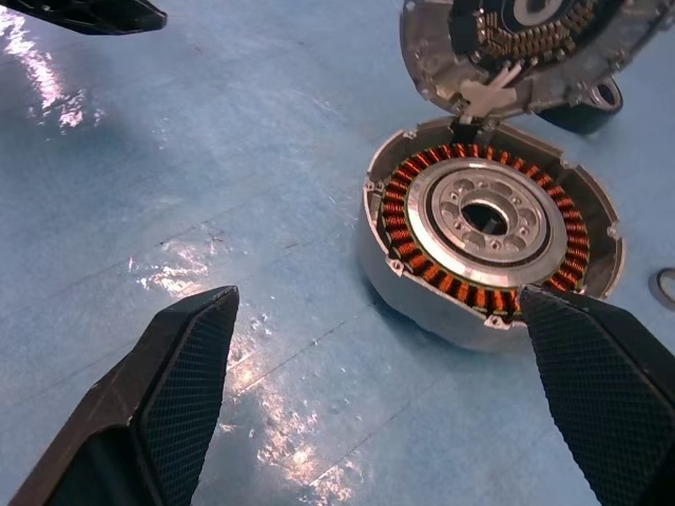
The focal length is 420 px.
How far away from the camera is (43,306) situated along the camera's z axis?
0.152 meters

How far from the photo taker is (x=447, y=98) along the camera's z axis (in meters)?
0.176

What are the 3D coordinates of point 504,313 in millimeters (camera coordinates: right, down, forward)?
(58, 21, 142)

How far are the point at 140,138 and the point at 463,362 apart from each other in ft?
0.576

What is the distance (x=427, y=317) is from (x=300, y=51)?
0.606ft

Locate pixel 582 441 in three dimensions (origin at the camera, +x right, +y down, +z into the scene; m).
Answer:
(0.046, 0.035, 0.077)

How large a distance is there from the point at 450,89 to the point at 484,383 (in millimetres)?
119

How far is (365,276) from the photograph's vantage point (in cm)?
17.4

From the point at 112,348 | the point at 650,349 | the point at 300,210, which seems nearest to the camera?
the point at 650,349

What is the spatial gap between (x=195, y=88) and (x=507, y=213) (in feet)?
0.555

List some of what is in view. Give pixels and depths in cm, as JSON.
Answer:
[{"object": "round silver metal motor housing", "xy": [487, 254], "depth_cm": 15.2}]

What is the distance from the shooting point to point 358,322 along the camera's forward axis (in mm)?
163

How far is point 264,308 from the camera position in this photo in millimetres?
162

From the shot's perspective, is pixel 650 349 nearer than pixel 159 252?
Yes

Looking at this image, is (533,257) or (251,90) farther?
(251,90)

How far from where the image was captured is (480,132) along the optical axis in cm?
18.5

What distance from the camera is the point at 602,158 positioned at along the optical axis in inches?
8.92

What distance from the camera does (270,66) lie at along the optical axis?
238 mm
